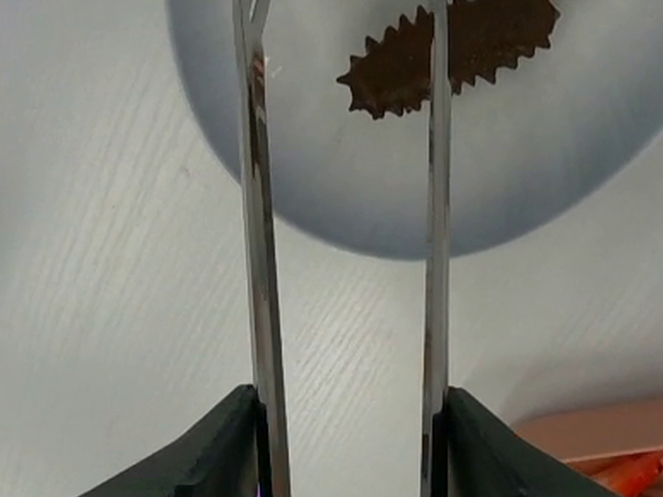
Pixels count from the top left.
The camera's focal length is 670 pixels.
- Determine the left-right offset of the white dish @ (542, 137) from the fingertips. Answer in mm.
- It comes to 69 millimetres right.
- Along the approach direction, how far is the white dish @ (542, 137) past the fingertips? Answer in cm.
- 12.2 centimetres.
